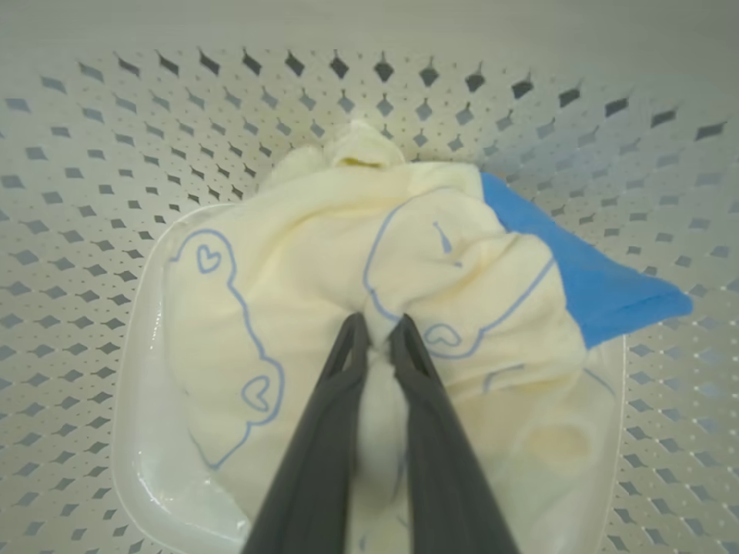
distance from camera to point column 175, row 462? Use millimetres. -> 185 mm.
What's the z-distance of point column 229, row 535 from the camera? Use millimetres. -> 180 mm.
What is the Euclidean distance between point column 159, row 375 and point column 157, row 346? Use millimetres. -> 14 mm.
